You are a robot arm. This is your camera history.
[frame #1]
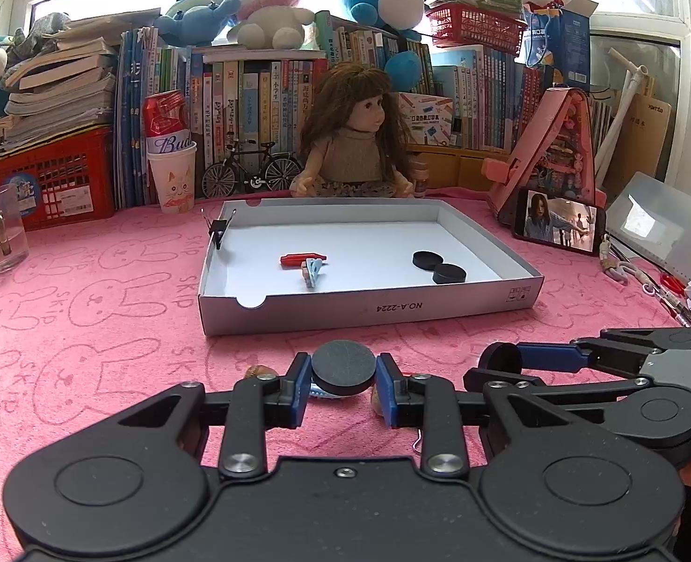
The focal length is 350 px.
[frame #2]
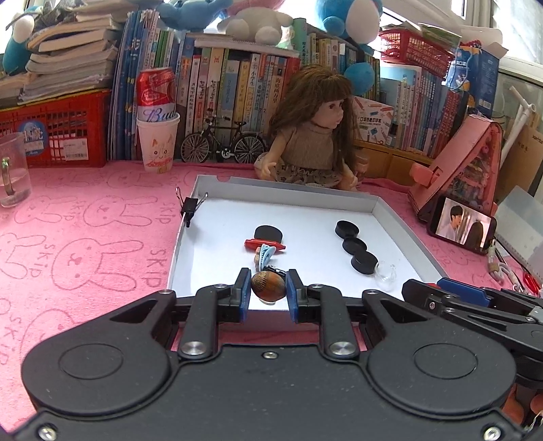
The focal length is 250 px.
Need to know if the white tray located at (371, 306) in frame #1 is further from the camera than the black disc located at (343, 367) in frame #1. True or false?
true
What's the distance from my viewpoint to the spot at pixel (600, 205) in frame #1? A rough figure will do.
approximately 480 millimeters
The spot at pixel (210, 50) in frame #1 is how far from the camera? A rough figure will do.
approximately 450 millimeters
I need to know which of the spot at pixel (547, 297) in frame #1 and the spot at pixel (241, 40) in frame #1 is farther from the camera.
the spot at pixel (241, 40) in frame #1
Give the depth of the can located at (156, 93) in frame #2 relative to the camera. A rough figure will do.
approximately 336 millimeters
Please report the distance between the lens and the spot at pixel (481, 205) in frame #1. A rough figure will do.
approximately 614 millimeters
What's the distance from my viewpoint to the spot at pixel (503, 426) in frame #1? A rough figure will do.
approximately 72 millimeters
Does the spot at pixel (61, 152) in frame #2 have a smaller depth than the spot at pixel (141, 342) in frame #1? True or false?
false
